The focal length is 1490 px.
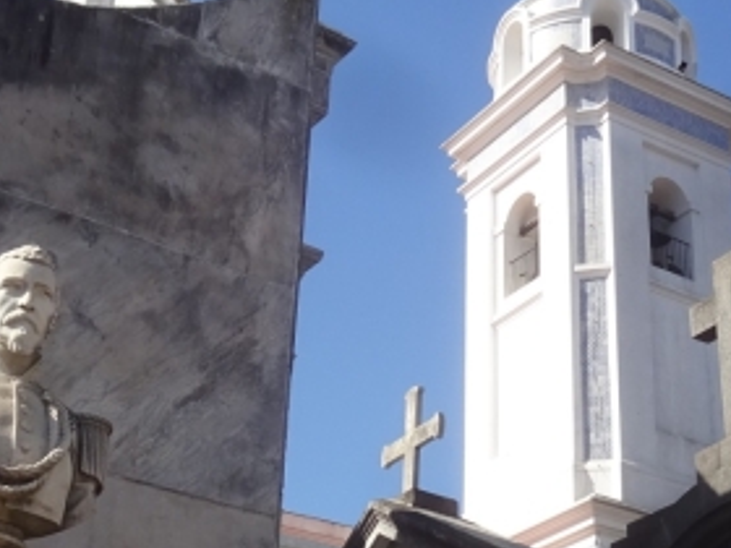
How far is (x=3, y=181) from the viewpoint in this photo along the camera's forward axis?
663cm

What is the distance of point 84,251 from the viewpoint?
263 inches

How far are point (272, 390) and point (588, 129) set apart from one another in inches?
709

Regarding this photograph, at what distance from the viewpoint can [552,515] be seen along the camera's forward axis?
822 inches

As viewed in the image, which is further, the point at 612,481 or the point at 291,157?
the point at 612,481

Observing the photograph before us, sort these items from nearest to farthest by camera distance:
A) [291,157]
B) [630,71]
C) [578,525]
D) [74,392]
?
[74,392], [291,157], [578,525], [630,71]

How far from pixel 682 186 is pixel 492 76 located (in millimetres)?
4985

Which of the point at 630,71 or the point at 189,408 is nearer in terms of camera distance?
the point at 189,408

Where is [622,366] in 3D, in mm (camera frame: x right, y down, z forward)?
(3809, 1372, 21908)

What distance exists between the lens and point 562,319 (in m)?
22.5

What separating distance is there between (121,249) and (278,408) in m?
1.01

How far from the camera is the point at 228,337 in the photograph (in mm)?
6886

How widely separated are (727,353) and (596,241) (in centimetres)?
1351

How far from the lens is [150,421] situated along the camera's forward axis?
6477mm

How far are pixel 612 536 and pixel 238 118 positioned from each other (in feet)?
45.7

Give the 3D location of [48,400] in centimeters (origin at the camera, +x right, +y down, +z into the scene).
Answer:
(-96, 39, 456)

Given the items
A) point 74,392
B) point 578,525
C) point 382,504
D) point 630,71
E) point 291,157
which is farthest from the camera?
point 630,71

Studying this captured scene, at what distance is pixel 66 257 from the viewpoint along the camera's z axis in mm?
6624

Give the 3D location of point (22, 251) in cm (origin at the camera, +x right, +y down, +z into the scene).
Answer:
(-108, -7, 477)

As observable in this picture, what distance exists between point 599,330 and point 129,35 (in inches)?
630

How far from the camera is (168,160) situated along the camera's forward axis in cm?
708

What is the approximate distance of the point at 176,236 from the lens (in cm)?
694
